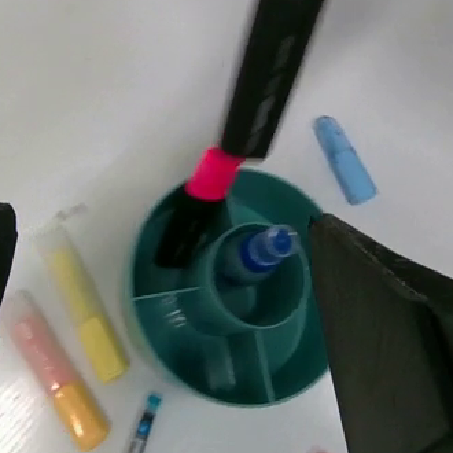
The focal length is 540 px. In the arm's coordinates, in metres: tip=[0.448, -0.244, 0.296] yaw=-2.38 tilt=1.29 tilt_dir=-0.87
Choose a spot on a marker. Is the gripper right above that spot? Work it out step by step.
Marker: at (142, 435)
Spot straight below the gripper: (99, 323)
Error right in the picture ≈ 0.035 m
Error up in the picture ≈ -0.075 m
Picture right, in the arm's axes = (cos(yaw), sin(yaw)) = (cos(-2.38), sin(-2.38)) = (-0.724, -0.690)
Picture up, in the arm's axes = (-sin(yaw), cos(yaw)) = (0.690, -0.724)
Move = error right × picture right + error up × picture up = 0.035 × (-0.724, -0.690) + (-0.075) × (0.690, -0.724) = (-0.077, 0.030) m
Target = tip + move = (0.448, -0.244) + (-0.077, 0.030) = (0.371, -0.214) m
Length of the move = √((-0.077)² + 0.030²) = 0.083 m
Lined up (within 0.02 m)? 0.083 ≥ 0.02, so no
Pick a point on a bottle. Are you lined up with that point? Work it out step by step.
Bottle: at (254, 254)
Spot straight below the gripper: (99, 323)
Error right in the picture ≈ 0.078 m
Error up in the picture ≈ 0.027 m
Picture right, in the arm's axes = (cos(yaw), sin(yaw)) = (cos(-2.38), sin(-2.38)) = (-0.724, -0.690)
Picture up, in the arm's axes = (-sin(yaw), cos(yaw)) = (0.690, -0.724)
Move = error right × picture right + error up × picture up = 0.078 × (-0.724, -0.690) + 0.027 × (0.690, -0.724) = (-0.038, -0.073) m
Target = tip + move = (0.448, -0.244) + (-0.038, -0.073) = (0.410, -0.317) m
Length of the move = √((-0.038)² + (-0.073)²) = 0.082 m
Lined up (within 0.02 m)? 0.082 ≥ 0.02, so no
